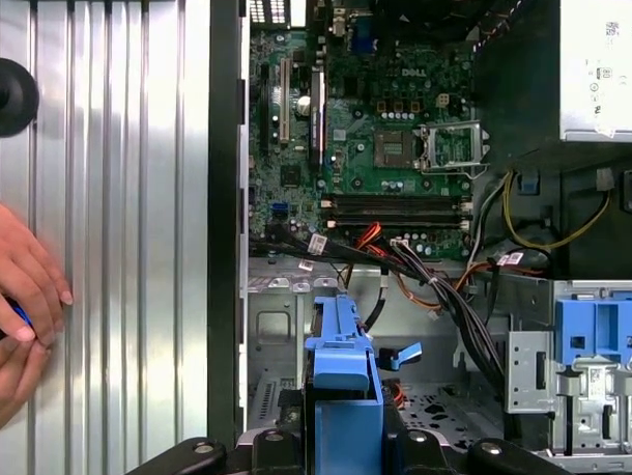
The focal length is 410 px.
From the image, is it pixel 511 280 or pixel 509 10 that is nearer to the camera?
pixel 511 280

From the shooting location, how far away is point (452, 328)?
46.1 centimetres

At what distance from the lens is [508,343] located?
0.993 feet

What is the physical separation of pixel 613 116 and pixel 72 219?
51.6 cm

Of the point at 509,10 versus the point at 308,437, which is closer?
the point at 308,437

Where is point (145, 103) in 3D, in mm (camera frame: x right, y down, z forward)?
(-187, -147, 449)

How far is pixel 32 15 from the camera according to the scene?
44.6cm

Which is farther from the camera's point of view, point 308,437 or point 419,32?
point 419,32

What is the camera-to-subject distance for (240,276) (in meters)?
0.29

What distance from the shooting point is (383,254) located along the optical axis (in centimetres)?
38.7

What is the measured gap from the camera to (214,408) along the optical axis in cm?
27.6

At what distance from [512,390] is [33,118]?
0.53 m

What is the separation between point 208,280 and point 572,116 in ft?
0.97

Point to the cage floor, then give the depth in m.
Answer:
(280, 340), 0.446 m

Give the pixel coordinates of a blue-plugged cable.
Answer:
(399, 355)

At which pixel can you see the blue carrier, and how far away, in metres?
(341, 383), 0.122 metres

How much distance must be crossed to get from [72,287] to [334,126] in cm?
33.5

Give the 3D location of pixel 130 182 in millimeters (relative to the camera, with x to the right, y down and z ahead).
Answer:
(-203, -60, 446)

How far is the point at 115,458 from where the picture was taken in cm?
43.9

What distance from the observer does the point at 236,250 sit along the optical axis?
0.915 ft
